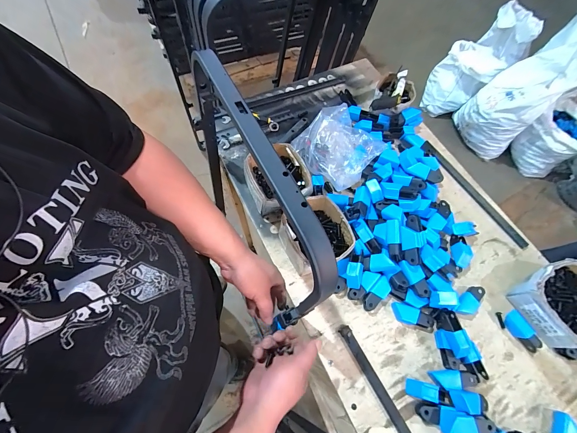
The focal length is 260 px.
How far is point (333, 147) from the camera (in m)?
0.617
